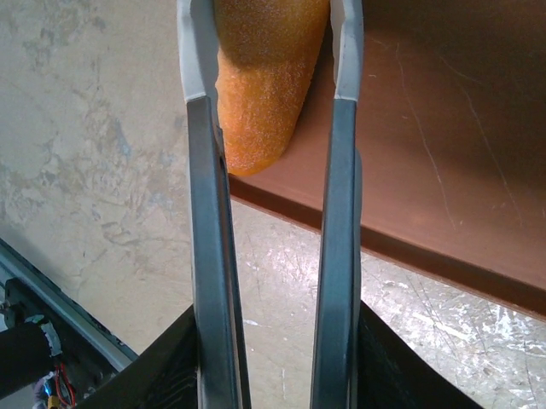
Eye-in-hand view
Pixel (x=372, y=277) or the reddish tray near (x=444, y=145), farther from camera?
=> pixel (x=372, y=277)
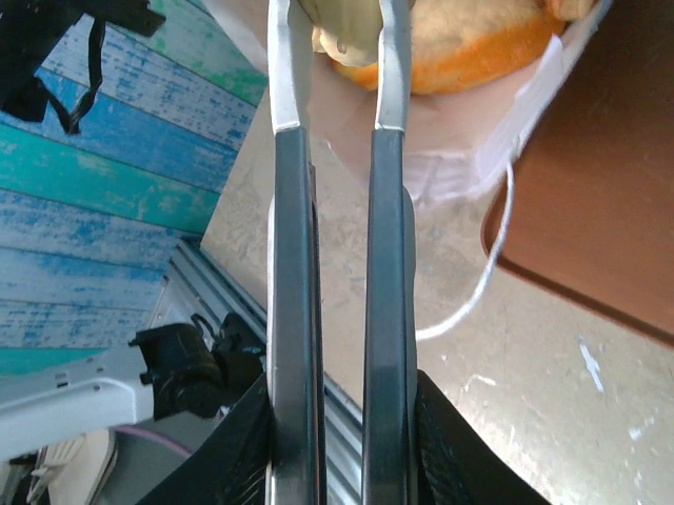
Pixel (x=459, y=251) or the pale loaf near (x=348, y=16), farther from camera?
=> pixel (x=459, y=251)
